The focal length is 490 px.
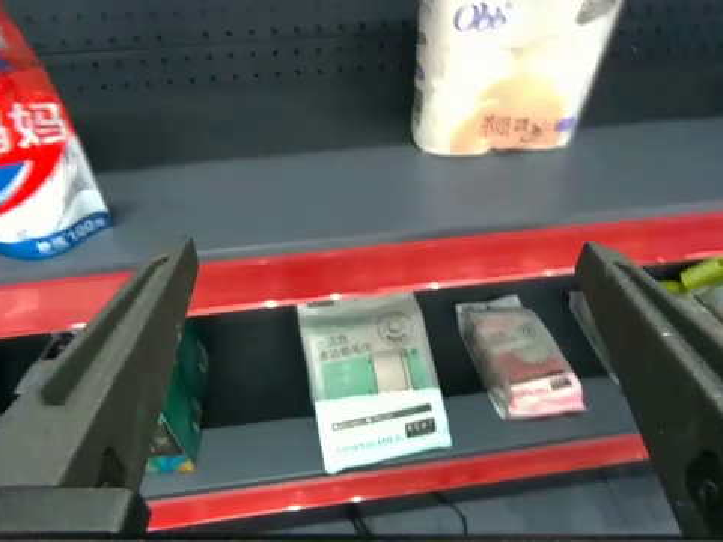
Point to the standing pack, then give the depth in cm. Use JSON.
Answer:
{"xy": [505, 76], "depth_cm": 41.6}

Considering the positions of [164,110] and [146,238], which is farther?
[164,110]

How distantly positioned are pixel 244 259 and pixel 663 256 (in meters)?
0.334

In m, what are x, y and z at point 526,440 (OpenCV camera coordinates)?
(0.226, 0.233, 0.684)

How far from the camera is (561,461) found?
2.288ft

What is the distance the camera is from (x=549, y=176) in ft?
1.424

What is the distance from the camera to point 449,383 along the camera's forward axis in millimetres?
758

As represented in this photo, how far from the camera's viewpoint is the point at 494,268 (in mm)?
391

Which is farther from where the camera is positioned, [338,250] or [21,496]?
[338,250]

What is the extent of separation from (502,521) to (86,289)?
0.907 meters

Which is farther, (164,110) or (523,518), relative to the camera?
(523,518)

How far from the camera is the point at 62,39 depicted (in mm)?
530

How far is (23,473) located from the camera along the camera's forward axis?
2.64 inches

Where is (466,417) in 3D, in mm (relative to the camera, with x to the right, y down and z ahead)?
(149, 210, 711)

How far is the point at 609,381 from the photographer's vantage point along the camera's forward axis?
761mm

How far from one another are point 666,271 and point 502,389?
407mm

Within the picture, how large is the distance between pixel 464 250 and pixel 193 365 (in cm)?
47.3

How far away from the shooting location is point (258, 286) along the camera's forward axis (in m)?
0.377
